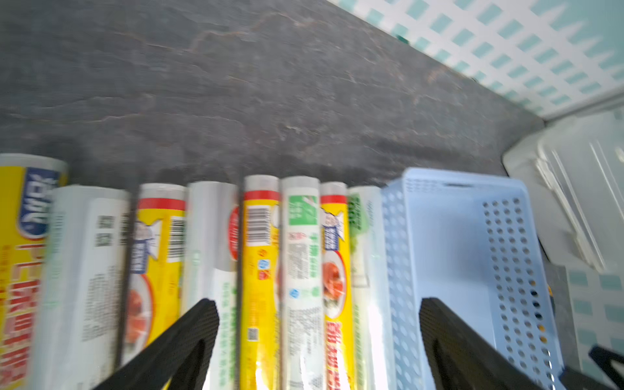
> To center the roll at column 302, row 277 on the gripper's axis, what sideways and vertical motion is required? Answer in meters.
0.012 metres left; 0.092 metres down
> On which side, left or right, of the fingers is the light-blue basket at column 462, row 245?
Right
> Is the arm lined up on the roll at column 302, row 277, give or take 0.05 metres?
No
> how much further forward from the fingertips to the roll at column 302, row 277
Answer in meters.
Approx. 0.105 metres
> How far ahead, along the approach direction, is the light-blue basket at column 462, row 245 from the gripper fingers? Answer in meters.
Approx. 0.234 metres
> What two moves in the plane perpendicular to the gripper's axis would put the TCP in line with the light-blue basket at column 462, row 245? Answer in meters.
0.258 metres right; 0.163 metres down
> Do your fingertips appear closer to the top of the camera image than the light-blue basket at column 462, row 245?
No
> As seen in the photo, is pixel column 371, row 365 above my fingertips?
No
